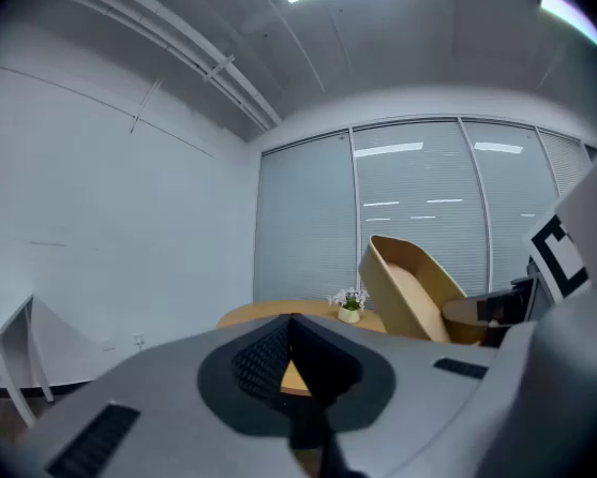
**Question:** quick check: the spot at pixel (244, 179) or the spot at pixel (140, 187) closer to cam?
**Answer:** the spot at pixel (140, 187)

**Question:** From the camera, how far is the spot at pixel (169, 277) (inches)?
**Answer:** roughly 40.3 inches

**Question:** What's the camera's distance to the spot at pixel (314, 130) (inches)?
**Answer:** roughly 59.3 inches

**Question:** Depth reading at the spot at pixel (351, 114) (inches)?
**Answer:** roughly 53.7 inches

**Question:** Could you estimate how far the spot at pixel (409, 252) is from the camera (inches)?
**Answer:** roughly 8.9 inches

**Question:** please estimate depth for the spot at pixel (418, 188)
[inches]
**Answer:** roughly 43.6 inches

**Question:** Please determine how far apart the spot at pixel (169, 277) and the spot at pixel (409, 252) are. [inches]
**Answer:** roughly 56.6 inches

